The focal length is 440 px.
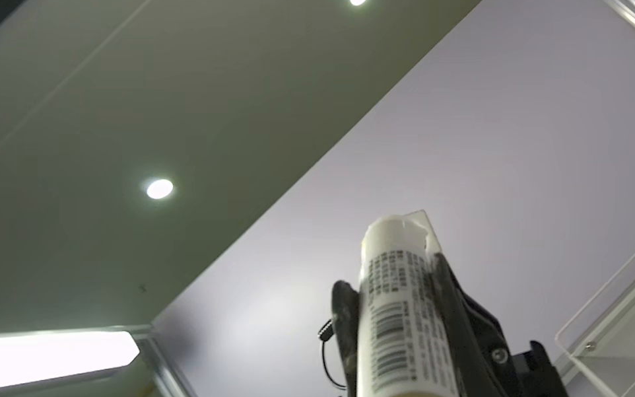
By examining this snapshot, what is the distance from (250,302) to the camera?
0.862 metres

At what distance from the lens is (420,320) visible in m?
0.109

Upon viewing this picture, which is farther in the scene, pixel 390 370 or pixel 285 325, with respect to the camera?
pixel 285 325

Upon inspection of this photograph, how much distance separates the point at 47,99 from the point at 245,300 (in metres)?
1.473

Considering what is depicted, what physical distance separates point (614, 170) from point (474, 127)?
25.0 cm

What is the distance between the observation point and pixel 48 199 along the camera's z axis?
2261 mm

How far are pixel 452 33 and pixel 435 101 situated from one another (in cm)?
13.3

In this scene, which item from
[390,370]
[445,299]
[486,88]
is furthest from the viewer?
[486,88]

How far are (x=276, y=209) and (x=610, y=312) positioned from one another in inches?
23.92

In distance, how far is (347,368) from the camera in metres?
0.132

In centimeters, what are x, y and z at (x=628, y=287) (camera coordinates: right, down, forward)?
(49.9, 13.3, 62.6)

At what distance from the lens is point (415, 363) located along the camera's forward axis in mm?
96

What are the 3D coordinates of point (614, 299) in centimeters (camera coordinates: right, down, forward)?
(47.6, 15.2, 63.0)

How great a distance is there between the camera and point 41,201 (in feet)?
7.371

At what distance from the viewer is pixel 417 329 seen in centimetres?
10.6

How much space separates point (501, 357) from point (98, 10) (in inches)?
76.94

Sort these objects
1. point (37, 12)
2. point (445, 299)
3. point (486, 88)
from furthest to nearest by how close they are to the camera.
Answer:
1. point (37, 12)
2. point (486, 88)
3. point (445, 299)

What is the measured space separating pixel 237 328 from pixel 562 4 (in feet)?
2.694

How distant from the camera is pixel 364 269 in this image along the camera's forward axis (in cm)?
14.1

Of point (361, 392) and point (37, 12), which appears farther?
point (37, 12)

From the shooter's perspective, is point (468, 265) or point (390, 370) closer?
point (390, 370)

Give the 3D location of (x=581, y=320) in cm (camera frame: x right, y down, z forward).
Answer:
(42.6, 18.4, 64.4)

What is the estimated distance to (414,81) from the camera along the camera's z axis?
2.731ft
